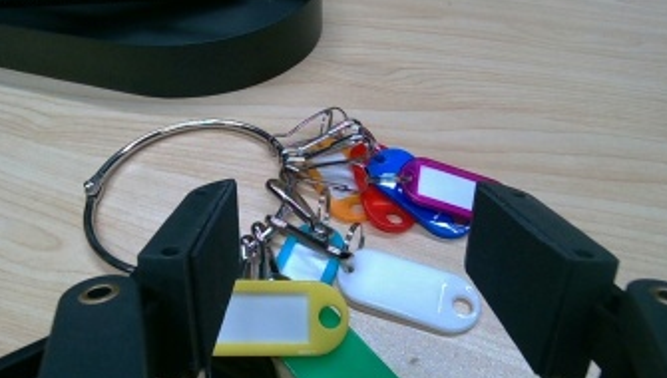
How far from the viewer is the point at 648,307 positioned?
64 millimetres

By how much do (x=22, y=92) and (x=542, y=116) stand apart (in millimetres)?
272

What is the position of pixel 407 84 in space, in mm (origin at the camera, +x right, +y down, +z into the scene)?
(39, -56, 236)

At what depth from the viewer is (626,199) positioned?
0.18 meters

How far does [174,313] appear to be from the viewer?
2.63 inches

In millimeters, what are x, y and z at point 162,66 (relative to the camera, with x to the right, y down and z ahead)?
(-85, -60, 211)

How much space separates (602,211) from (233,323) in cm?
14.7

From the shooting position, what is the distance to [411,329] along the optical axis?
139mm

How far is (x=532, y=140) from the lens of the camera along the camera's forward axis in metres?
0.20

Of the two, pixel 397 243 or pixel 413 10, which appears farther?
pixel 413 10

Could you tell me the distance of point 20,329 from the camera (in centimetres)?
13.6

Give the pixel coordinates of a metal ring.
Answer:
(164, 148)

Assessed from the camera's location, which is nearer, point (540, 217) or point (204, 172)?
point (540, 217)

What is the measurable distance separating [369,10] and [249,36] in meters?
0.12

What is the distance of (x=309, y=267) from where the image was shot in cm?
15.0

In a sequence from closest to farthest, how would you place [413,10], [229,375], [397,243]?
1. [229,375]
2. [397,243]
3. [413,10]

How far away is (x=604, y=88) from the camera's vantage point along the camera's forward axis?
23.5 cm
